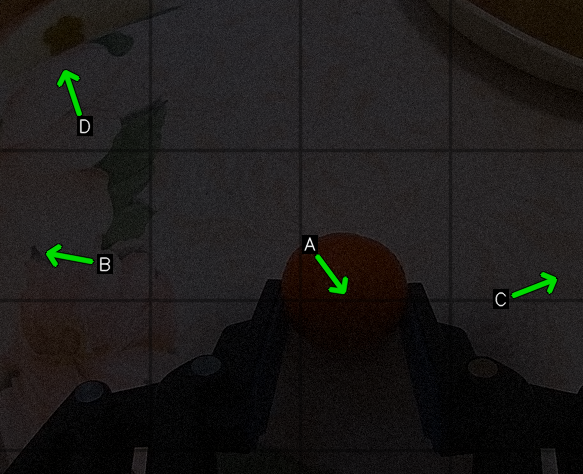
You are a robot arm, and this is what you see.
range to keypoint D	18.9 cm
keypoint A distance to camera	9.8 cm
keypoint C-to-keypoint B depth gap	2.6 cm
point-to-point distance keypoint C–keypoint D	26.3 cm
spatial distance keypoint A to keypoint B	12.8 cm
